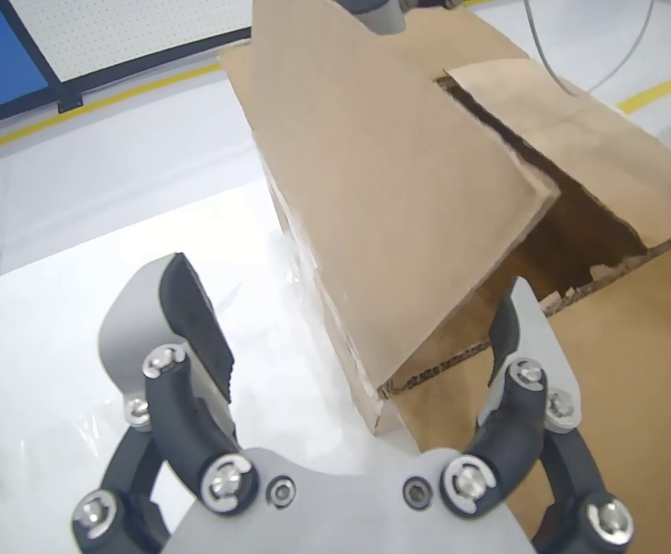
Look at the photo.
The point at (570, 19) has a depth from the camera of 2.10 metres.
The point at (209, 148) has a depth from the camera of 1.49 metres.
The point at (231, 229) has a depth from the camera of 0.43 metres.
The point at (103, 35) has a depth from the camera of 1.64 metres.
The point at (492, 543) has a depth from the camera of 0.05 metres.
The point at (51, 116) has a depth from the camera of 1.73 metres.
